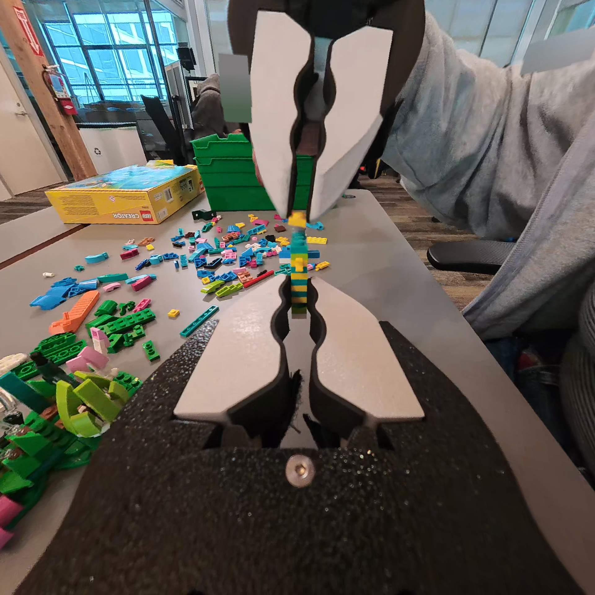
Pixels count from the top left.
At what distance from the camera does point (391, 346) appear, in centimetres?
8.4 cm
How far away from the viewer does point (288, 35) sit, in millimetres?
114 mm
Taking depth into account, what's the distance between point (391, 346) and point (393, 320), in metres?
0.180 m
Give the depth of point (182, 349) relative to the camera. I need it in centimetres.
8.2 cm
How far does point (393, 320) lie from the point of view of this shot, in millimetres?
252 mm
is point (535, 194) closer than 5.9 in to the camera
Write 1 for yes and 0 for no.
0
